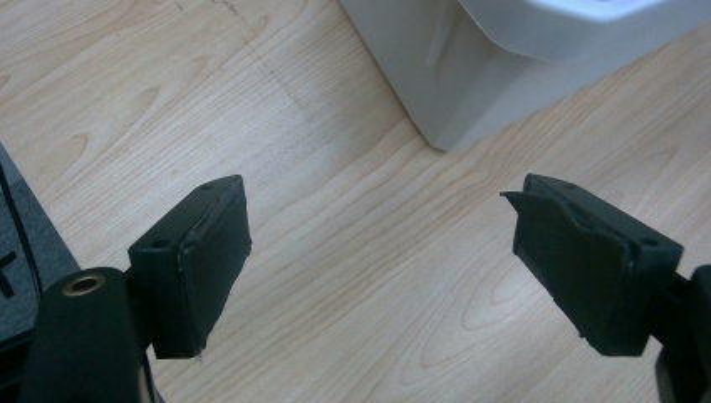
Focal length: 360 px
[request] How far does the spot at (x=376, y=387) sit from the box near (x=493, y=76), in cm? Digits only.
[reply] 16.0
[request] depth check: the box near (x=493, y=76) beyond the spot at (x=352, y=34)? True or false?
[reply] False.
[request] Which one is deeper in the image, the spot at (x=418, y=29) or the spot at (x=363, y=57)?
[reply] spot at (x=363, y=57)
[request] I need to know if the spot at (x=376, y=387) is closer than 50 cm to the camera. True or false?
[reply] True.
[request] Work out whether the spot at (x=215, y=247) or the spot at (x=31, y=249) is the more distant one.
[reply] spot at (x=31, y=249)
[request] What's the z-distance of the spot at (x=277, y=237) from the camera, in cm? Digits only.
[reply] 20.6
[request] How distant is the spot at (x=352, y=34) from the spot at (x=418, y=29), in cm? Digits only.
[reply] 8.9
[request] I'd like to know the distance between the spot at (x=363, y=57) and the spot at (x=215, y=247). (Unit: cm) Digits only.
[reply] 18.4
